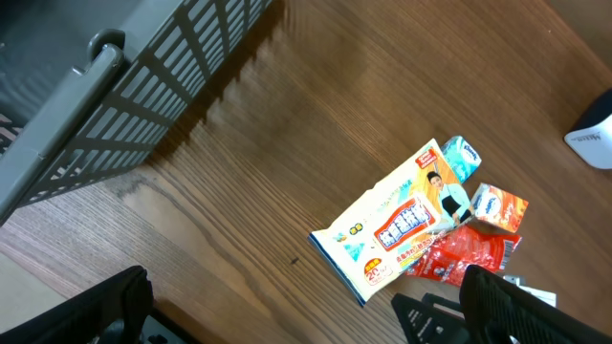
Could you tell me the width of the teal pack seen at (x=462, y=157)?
4 centimeters
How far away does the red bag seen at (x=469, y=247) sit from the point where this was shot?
44 centimeters
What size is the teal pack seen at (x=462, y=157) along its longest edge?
6 centimeters
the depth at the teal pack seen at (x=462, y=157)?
44 centimeters
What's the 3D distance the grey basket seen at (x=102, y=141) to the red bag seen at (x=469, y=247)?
46 centimeters
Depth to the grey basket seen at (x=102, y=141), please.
23 centimeters
